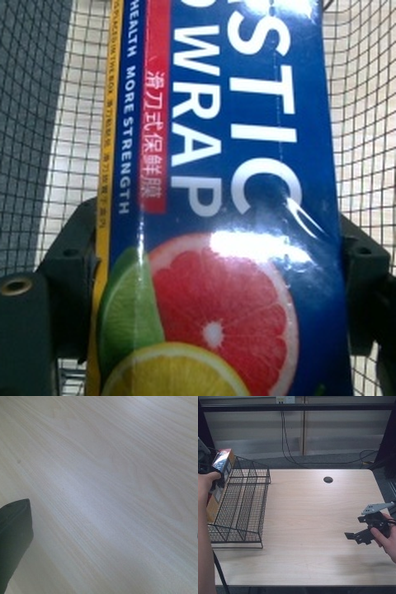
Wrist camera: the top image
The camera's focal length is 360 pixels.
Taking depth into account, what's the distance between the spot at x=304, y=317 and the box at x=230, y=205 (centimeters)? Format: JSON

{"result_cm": 2.5}

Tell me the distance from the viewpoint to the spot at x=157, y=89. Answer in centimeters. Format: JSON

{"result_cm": 7.6}

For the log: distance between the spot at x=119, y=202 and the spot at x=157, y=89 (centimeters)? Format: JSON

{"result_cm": 2.5}

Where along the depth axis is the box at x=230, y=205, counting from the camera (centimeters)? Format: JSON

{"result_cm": 7.3}

